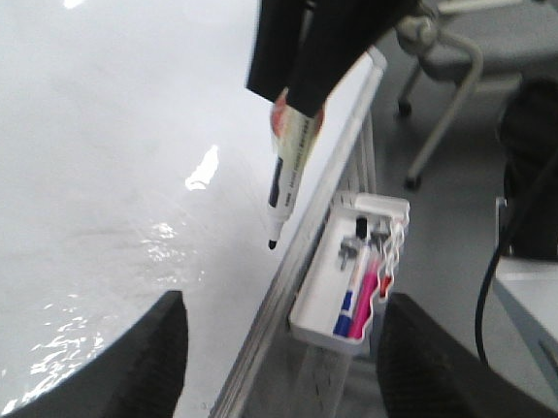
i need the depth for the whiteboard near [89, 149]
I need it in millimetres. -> 338
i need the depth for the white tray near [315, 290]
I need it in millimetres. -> 583
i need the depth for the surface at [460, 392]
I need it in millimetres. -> 75
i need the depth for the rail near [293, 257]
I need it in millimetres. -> 408
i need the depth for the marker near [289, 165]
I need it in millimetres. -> 233
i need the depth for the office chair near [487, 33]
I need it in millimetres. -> 1483
